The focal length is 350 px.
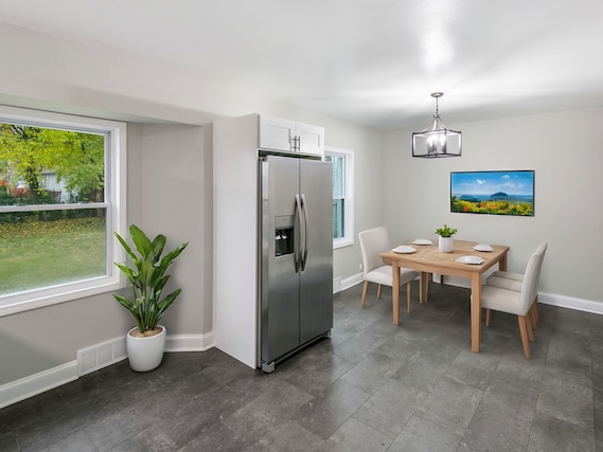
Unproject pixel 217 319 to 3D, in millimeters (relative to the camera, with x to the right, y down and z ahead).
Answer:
(-803, 892, 3296)

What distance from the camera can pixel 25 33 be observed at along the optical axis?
84.2 inches

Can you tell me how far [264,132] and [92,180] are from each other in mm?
1528

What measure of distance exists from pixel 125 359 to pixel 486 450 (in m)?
2.81

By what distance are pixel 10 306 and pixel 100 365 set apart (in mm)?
853

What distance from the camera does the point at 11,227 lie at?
249cm

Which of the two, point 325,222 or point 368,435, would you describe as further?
point 325,222

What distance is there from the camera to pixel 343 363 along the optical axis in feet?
9.95

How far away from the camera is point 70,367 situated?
268cm

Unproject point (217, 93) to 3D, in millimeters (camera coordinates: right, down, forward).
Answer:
(-797, -1256, 3269)

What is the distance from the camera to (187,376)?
2799 mm

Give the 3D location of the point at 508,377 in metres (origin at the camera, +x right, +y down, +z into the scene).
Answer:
(1.65, 1.21, 2.84)

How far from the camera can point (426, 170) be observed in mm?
5572

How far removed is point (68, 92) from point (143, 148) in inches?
32.7

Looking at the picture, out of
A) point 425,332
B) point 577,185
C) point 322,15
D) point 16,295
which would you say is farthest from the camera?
point 577,185

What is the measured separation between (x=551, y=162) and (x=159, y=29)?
477 cm

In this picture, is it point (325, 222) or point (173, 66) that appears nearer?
point (173, 66)

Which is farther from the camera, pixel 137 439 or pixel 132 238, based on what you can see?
pixel 132 238

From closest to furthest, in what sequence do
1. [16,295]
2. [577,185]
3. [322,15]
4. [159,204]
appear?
[322,15] → [16,295] → [159,204] → [577,185]

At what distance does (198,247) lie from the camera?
322 cm

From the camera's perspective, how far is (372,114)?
467cm

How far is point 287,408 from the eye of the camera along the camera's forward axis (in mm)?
2398

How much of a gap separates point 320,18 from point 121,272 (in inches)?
100
